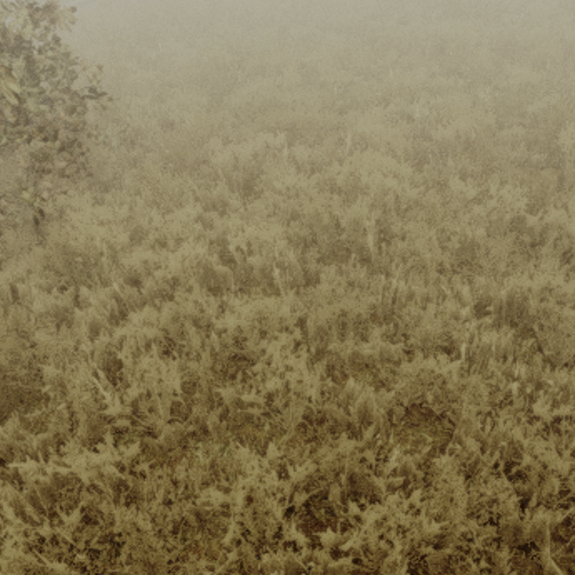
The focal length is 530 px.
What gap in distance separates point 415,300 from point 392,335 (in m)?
0.36

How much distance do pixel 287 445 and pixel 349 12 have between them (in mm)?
11457

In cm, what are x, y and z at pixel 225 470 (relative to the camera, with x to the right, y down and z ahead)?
(-42, 126, 359)

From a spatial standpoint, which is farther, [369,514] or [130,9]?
[130,9]

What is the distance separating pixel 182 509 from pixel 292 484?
69 centimetres

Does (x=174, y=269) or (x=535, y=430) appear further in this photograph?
(x=174, y=269)

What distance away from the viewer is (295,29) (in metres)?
12.1

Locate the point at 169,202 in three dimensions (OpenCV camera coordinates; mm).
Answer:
(-1330, -936, 5994)

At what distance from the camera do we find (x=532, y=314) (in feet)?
14.6

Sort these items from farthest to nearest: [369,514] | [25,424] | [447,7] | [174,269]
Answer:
[447,7] → [174,269] → [25,424] → [369,514]

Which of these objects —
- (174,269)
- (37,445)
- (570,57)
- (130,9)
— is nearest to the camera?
(37,445)

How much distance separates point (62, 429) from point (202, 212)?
309 cm

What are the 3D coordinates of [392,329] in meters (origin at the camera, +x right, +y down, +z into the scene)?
(0.91, 0.37, 4.63)

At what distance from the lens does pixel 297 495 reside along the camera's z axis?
3.04m

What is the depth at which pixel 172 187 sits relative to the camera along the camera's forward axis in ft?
20.4

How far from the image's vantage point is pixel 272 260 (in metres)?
5.18

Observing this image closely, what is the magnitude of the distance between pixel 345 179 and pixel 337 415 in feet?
9.90

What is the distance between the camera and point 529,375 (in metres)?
3.89

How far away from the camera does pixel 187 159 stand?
649 centimetres

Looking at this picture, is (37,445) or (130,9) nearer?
(37,445)

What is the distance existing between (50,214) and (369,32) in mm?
8385

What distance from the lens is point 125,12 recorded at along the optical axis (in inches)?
611

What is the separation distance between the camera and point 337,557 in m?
3.02
